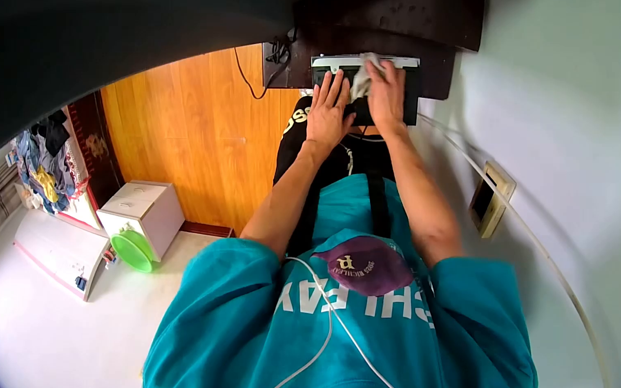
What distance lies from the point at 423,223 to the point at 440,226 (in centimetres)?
2.7

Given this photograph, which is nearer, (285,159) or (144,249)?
(285,159)

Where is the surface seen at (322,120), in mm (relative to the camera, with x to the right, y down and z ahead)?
(24, -151, 502)

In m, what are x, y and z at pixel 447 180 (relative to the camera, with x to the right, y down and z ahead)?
(0.367, -0.030, 0.602)

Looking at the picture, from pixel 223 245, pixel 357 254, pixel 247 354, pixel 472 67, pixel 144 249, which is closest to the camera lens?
pixel 247 354

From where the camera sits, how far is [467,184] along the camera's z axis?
1.646 ft

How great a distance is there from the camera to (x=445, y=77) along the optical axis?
52.2 cm

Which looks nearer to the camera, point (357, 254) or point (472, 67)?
point (357, 254)

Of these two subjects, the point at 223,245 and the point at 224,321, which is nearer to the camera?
the point at 224,321

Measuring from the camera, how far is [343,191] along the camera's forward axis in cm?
47.1

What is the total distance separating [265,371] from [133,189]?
1.721 metres

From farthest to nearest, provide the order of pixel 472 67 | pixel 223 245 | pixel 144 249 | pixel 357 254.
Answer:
pixel 144 249 > pixel 472 67 > pixel 223 245 > pixel 357 254

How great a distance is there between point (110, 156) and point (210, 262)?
1.688m

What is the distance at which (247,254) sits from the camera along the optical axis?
13.00 inches

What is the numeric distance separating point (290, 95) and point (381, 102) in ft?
2.805

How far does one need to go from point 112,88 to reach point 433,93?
70.18 inches

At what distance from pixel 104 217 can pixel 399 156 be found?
1699mm

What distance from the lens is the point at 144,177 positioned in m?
1.547

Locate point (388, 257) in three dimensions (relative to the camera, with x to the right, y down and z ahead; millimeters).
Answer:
(99, 82, 304)

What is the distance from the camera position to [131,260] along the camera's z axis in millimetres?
1369

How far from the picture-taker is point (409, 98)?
53.4 cm

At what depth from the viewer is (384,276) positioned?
0.274m

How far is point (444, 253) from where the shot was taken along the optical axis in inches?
11.85
